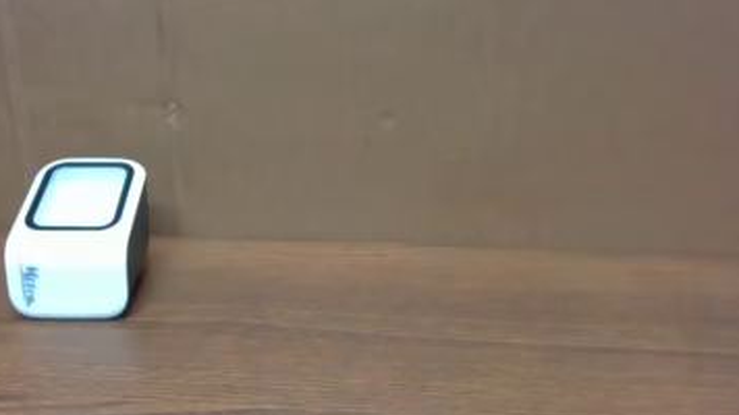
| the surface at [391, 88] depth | 23.5 inches |
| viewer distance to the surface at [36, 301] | 18.8 inches |
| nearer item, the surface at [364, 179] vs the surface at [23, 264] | the surface at [23, 264] |
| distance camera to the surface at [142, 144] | 24.2 inches |
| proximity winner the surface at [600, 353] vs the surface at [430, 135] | the surface at [600, 353] |
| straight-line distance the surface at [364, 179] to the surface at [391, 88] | 3.4 inches |
